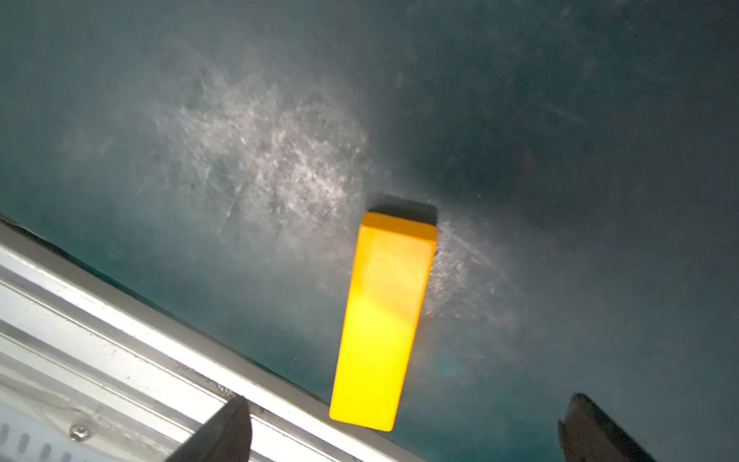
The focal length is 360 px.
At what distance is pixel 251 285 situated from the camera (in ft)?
0.552

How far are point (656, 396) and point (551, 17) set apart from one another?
16.7cm

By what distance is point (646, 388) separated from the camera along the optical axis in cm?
16.2

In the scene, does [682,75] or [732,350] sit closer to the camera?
[682,75]

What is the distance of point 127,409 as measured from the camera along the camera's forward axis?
20.5 cm

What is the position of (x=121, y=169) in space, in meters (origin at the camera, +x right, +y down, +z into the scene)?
(-0.102, -0.024, 0.156)

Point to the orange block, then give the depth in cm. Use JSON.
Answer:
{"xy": [387, 323], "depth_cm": 14.7}

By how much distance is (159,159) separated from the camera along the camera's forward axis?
0.499 ft

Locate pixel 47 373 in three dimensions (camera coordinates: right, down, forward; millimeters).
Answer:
(-166, 68, 202)

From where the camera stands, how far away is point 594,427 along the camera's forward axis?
0.261 feet

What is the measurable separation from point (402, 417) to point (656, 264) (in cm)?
13.5

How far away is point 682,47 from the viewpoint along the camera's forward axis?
11.1cm

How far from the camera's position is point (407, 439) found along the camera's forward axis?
0.629ft

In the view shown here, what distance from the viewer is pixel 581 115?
0.405ft

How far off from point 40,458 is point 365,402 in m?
0.205

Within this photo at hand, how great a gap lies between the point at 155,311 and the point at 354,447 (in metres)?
0.119

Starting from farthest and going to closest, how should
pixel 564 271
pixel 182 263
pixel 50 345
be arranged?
pixel 50 345, pixel 182 263, pixel 564 271

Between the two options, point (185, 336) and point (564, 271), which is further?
point (185, 336)
